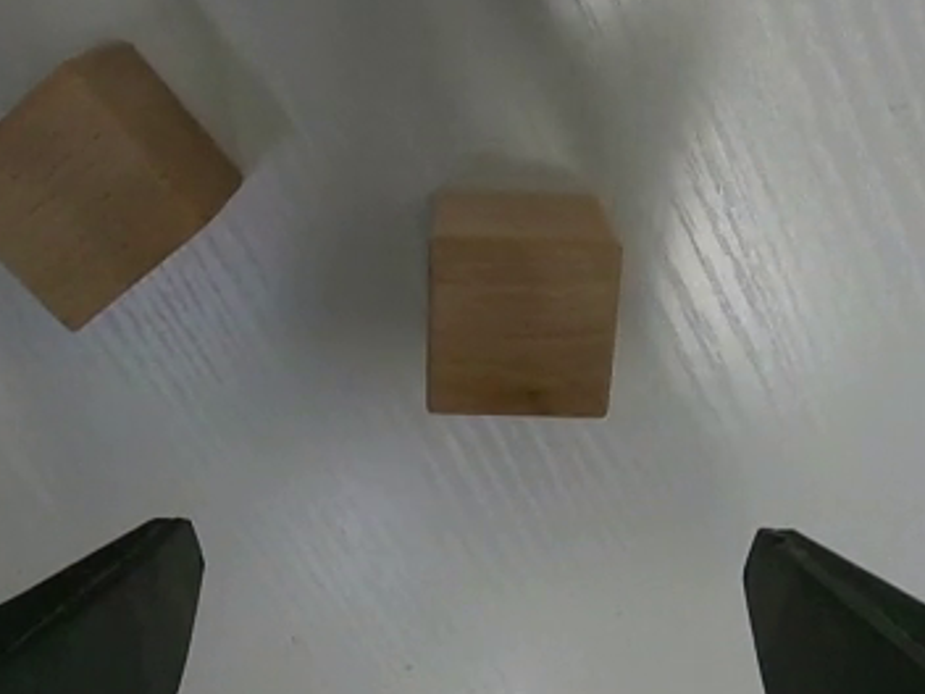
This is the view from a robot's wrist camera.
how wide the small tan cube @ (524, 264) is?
2.9 cm
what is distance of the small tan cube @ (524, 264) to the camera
Around 15.8 cm.
